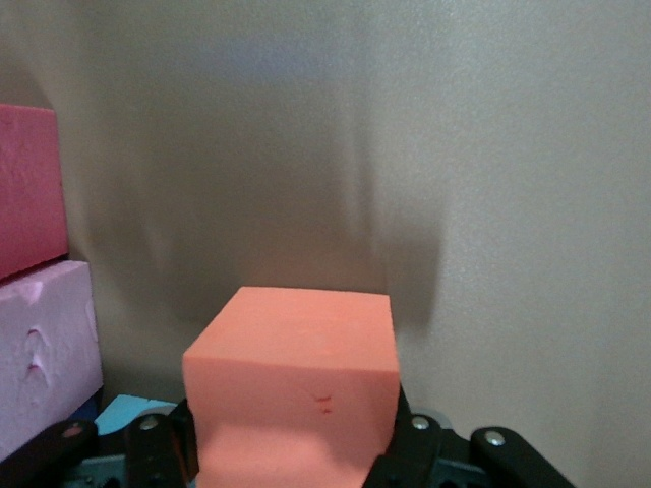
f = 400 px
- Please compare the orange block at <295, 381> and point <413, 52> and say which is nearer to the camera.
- Pretty sure it's the orange block at <295, 381>.
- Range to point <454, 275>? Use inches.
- Roughly 6.3 inches.
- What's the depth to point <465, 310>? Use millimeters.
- I'd say 163 millimeters.
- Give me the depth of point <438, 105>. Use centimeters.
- I'd say 14.4 centimeters.
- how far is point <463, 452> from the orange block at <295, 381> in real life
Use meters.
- The distance is about 0.050 meters.
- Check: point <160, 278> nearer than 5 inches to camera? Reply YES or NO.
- NO
